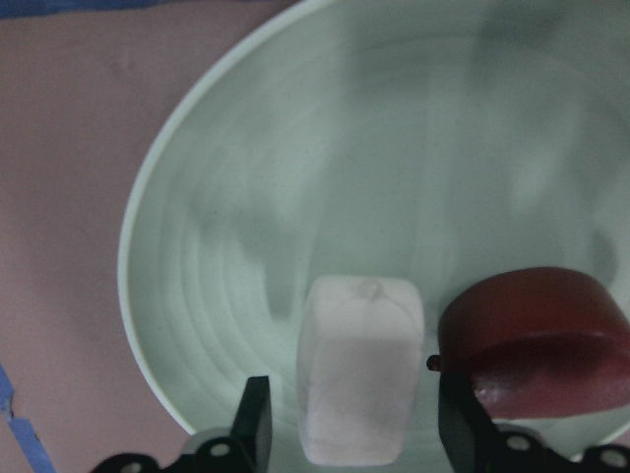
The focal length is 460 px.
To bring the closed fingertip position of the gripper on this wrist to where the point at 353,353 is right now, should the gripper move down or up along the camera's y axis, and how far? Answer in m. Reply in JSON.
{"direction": "up", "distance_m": 0.024}

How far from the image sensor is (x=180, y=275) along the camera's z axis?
15.2 centimetres

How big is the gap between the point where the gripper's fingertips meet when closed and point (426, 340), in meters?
0.04

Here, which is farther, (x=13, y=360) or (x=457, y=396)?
(x=13, y=360)

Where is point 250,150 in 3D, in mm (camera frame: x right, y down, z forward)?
(-20, -26, 137)

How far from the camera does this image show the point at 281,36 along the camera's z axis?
0.351 feet

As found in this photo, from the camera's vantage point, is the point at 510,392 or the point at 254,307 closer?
the point at 510,392

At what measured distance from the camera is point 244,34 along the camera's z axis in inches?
5.08

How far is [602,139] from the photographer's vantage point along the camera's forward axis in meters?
0.14

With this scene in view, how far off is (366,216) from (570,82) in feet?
0.23

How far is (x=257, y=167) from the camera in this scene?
141mm

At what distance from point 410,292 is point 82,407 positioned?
5.95 inches

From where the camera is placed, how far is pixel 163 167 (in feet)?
0.40

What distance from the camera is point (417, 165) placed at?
0.479ft

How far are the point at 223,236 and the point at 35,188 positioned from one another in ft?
0.20

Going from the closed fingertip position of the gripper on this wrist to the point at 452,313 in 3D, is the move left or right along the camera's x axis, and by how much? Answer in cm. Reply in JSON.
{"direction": "right", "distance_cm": 3.7}

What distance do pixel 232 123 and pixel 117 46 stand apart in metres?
0.04

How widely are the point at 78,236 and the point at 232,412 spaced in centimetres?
8.7

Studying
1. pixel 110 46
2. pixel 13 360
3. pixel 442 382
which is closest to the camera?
pixel 110 46

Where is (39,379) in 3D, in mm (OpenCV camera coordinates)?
(-114, 58, 187)

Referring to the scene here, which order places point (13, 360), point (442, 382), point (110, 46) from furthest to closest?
point (13, 360) → point (442, 382) → point (110, 46)

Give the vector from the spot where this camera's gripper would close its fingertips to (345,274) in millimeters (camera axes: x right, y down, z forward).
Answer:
(-3, -44, 4)

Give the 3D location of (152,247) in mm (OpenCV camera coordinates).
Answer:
(-50, 3, 138)

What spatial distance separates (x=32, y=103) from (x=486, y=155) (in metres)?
0.14

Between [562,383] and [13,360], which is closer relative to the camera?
[562,383]

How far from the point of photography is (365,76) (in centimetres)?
12.9

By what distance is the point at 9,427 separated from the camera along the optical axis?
0.656 feet
